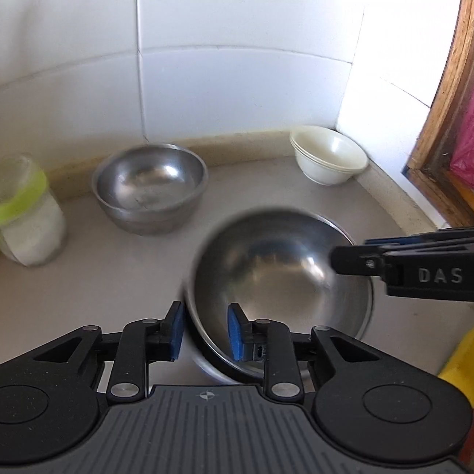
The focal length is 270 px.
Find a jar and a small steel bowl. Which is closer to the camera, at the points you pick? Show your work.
Jar: pixel (11, 213), depth ≈ 19.3 cm
Small steel bowl: pixel (147, 188), depth ≈ 28.7 cm
Compare the depths: 19.3 < 28.7
Closer: jar
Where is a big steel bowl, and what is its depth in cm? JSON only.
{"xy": [267, 262], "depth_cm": 17.1}
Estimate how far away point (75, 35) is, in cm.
18.7
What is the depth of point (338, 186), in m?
0.361
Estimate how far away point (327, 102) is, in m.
0.358
